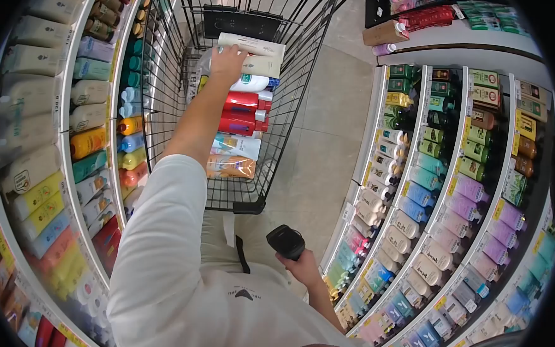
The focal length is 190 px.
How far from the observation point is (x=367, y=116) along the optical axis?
4.267ft

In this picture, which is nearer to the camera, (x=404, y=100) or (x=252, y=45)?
(x=252, y=45)

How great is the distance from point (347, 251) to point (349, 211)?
33.3cm

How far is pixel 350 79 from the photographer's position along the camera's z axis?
118.1cm

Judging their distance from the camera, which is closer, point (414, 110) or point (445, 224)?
point (445, 224)

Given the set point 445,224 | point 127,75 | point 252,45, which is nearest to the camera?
point 252,45

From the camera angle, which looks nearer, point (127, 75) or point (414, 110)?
point (127, 75)

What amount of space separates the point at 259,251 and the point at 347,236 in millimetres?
1008

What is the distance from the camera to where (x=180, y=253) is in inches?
6.19

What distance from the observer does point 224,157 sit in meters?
0.630

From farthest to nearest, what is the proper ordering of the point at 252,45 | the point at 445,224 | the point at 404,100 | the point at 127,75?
the point at 404,100 > the point at 445,224 > the point at 127,75 > the point at 252,45

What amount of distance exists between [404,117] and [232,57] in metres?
1.124

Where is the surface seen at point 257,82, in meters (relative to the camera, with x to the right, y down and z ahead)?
(-0.062, -0.289, 0.566)

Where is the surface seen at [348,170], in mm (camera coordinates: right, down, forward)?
(552, -24, 1430)

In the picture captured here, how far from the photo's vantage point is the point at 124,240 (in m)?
0.146

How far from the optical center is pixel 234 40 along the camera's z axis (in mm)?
470

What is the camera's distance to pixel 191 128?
0.265 m

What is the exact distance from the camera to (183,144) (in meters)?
0.249

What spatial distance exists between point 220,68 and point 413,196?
1114mm

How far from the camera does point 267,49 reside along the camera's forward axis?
0.511 m

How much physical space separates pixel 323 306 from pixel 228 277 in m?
0.295

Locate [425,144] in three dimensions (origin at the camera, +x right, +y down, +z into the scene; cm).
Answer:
(84.0, -16.7, 85.5)

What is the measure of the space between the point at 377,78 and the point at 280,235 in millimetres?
1324
